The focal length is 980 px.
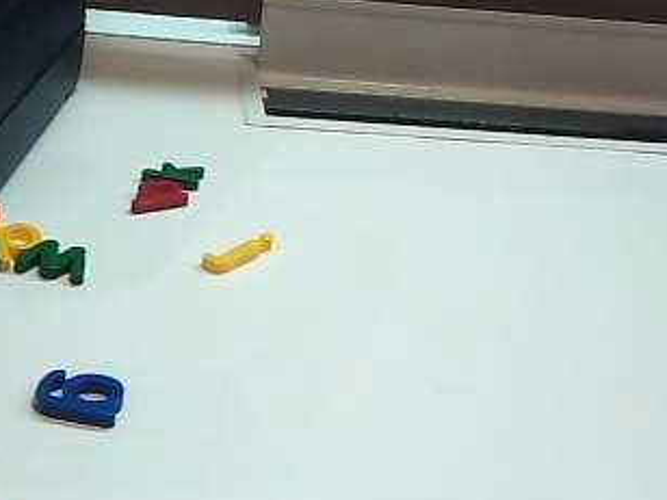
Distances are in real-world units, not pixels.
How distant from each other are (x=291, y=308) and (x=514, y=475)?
0.404ft

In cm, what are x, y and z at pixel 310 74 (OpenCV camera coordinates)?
(-1.6, -12.5, 69.8)

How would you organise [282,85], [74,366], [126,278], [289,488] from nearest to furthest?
1. [289,488]
2. [74,366]
3. [126,278]
4. [282,85]

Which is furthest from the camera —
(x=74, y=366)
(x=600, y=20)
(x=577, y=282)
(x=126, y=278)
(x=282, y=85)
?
(x=600, y=20)

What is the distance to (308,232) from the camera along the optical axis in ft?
1.629

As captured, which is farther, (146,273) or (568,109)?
(568,109)

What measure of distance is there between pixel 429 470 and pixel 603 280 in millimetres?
181

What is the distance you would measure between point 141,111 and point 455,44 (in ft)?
0.774

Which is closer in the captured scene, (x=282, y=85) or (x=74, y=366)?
(x=74, y=366)

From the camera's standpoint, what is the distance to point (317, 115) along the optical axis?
0.633 m

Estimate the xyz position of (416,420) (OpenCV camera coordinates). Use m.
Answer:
(0.031, 0.065, 0.378)

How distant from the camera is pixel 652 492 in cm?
36.4

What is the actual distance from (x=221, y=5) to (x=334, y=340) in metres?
0.370

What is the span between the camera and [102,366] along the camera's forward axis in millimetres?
379

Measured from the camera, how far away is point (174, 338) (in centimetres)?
40.1

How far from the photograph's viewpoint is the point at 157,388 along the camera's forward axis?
372 mm

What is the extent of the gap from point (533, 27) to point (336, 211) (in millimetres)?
268

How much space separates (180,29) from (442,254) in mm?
325

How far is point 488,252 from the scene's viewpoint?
1.653ft

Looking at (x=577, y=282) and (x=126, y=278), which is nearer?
(x=126, y=278)

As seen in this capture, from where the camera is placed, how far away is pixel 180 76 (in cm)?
66.6

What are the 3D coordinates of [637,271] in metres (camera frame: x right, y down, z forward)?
(0.151, 0.011, 0.506)

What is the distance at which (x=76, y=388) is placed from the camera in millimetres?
359
